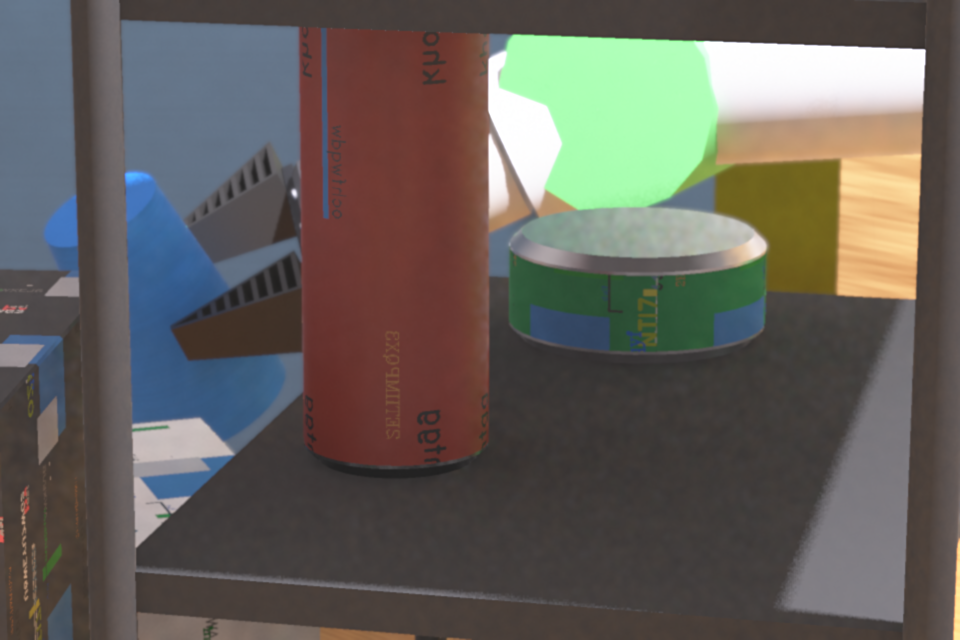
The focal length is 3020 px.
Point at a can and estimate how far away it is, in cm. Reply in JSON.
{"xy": [394, 249], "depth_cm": 82.8}
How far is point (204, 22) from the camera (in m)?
0.73
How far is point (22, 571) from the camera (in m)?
0.81
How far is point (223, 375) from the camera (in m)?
1.34
